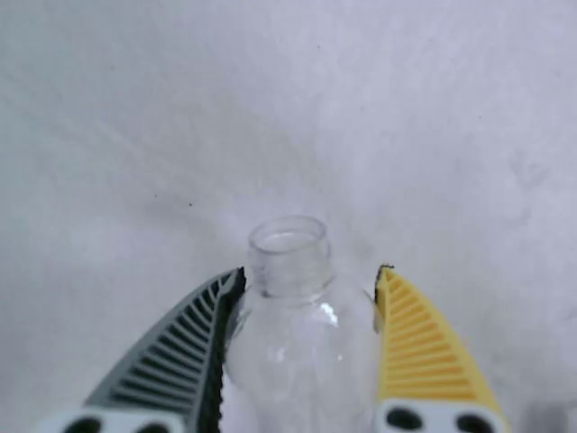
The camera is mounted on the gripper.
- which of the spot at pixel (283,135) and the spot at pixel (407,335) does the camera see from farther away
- The spot at pixel (283,135)
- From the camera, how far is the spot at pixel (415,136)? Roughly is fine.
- Approx. 14 cm
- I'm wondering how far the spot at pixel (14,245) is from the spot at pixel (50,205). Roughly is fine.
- Approx. 2 cm
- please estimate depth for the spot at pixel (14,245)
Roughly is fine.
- Approx. 15 cm
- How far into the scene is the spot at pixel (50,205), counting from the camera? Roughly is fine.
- Approx. 14 cm
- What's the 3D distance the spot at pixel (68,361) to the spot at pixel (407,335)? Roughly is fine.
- Approx. 13 cm
